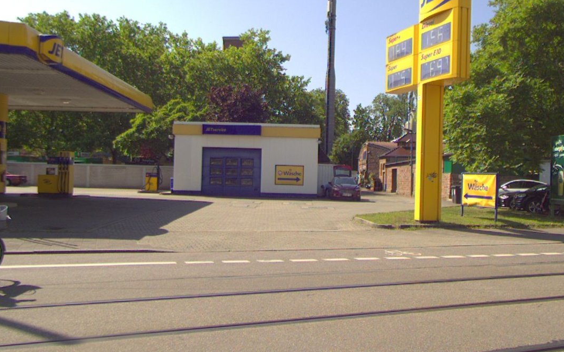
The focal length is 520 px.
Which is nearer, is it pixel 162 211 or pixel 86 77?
pixel 162 211

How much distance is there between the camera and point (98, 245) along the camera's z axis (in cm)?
1078

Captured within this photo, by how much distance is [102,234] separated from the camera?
40.3 ft

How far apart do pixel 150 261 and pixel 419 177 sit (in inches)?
441

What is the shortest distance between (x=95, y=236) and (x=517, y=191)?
68.9ft

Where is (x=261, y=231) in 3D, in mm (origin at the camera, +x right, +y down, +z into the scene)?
(-568, 1450, 14119)

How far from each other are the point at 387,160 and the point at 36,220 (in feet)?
149

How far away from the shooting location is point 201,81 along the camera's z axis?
53.1 metres

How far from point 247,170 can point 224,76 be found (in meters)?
22.9

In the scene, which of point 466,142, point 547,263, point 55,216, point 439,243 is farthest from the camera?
point 466,142

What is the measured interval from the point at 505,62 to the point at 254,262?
752 inches

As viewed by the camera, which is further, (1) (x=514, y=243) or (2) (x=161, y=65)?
(2) (x=161, y=65)

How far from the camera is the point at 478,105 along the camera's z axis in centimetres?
2130

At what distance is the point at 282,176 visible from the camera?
33.2m

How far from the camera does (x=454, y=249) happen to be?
38.7ft

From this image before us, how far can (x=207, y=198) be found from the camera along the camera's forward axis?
26928 mm

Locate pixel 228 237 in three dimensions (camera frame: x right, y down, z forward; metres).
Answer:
(-1.30, 1.44, 12.59)

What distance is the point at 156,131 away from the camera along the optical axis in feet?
141

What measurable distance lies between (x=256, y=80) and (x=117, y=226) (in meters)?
35.8

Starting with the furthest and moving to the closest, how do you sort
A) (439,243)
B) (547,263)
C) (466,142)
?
(466,142) → (439,243) → (547,263)

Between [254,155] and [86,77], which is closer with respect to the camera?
[86,77]

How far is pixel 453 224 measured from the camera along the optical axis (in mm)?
17031

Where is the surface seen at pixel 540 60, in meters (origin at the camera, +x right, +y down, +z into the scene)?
(12.38, -5.30, 25.20)
